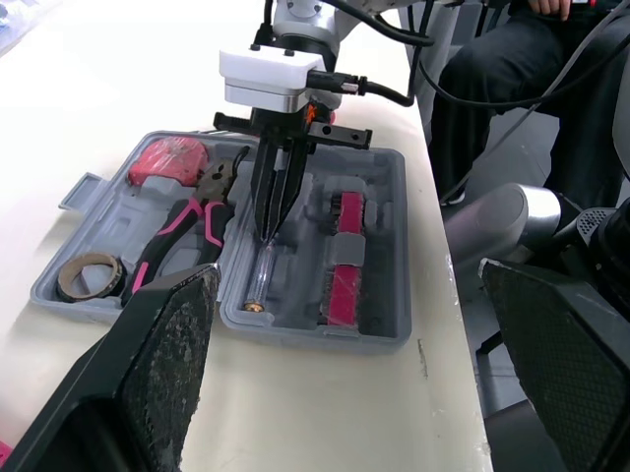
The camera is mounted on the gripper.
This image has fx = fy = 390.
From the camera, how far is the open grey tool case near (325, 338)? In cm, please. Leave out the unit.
22.9
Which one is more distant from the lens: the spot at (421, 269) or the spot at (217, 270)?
spot at (421, 269)
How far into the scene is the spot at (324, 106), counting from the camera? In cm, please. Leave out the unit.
27.3
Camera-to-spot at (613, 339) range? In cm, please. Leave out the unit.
6.1
